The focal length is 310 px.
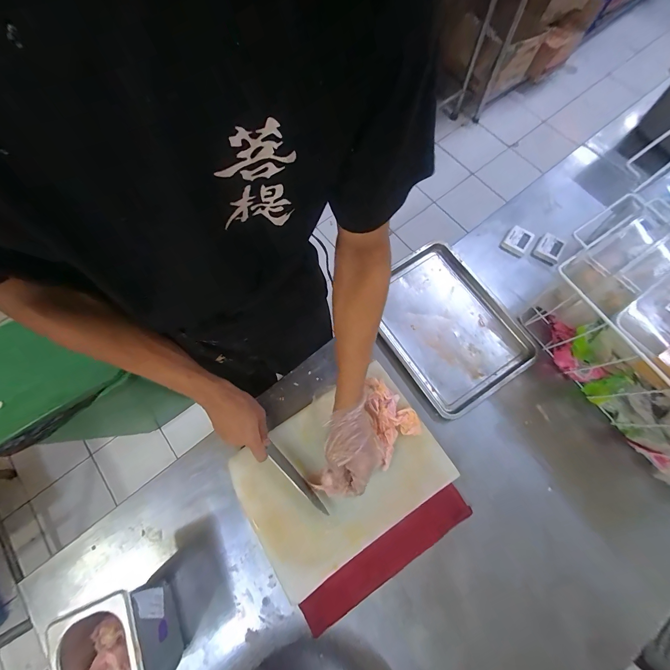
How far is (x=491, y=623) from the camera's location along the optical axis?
488 mm

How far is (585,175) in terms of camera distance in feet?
2.48

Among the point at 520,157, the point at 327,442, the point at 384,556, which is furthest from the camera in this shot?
the point at 520,157

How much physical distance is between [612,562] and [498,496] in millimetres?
175

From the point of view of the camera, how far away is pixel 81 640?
41.1 centimetres

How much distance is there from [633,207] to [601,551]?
59.6cm

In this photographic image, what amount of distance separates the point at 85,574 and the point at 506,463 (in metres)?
0.75

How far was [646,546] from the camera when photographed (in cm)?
49.6

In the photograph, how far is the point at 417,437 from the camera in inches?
22.54

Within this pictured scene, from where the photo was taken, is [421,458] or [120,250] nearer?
[120,250]

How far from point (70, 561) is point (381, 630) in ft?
1.76

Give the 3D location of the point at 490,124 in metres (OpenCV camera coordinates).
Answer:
(0.933, -1.264, 1.881)

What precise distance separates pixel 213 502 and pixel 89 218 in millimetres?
476

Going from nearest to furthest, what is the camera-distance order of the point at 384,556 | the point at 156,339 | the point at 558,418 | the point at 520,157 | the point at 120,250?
the point at 120,250 → the point at 156,339 → the point at 384,556 → the point at 558,418 → the point at 520,157

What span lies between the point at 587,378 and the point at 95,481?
1.66 m

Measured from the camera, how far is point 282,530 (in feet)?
1.75

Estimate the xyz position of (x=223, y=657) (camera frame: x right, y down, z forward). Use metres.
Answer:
(-0.176, 0.510, 0.495)

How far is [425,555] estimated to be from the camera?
0.55 m

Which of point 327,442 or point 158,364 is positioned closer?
point 158,364

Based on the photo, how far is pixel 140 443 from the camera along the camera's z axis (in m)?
1.33

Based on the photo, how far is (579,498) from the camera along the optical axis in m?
0.54

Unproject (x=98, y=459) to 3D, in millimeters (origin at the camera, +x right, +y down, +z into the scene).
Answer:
(-964, 508, 1274)

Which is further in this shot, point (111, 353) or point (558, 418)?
point (558, 418)
